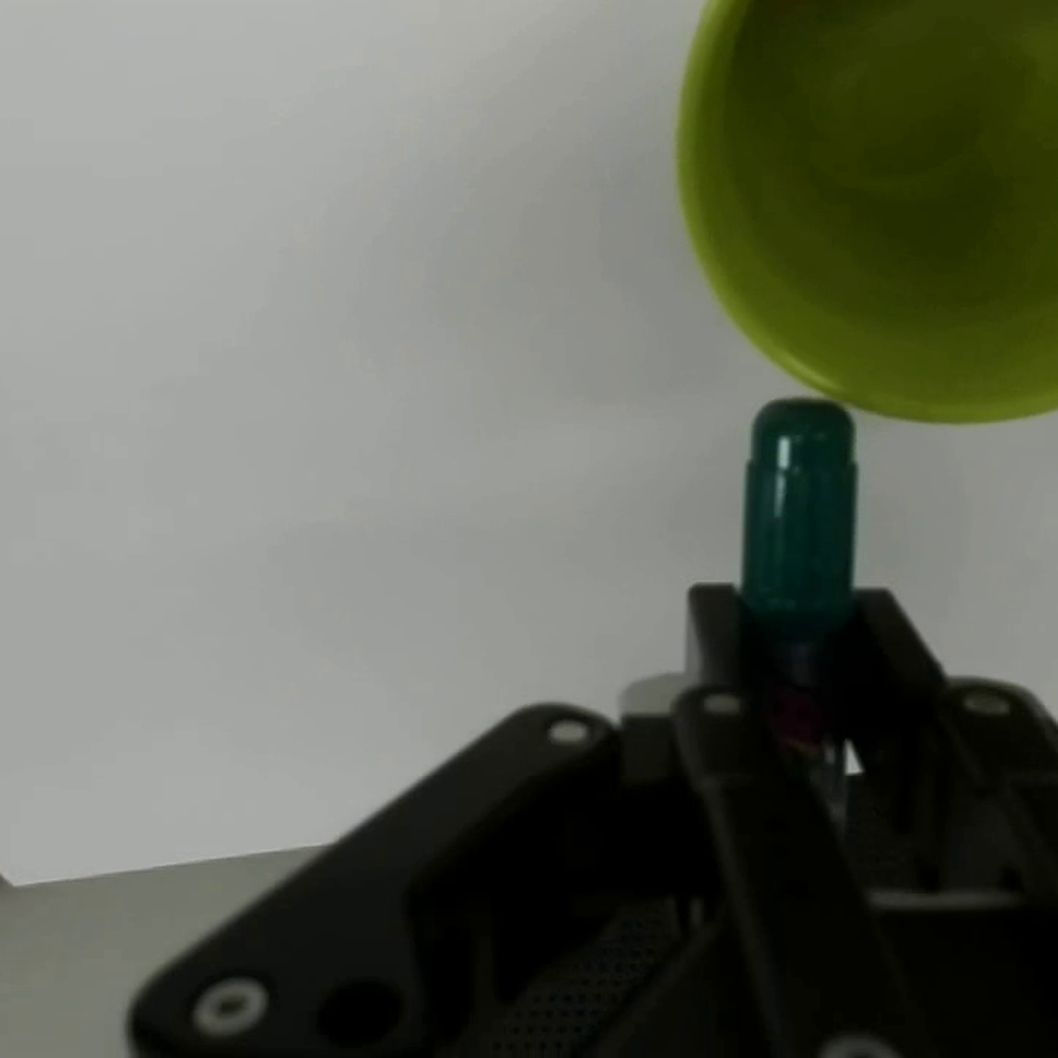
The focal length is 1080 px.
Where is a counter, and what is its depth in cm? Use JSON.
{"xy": [246, 443], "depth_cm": 32.4}
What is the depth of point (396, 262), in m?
0.280
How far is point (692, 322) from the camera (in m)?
0.279
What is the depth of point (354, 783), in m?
0.419
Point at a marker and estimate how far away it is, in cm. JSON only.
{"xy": [800, 515], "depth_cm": 15.6}
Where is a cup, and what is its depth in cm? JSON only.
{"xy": [1008, 193], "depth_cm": 22.4}
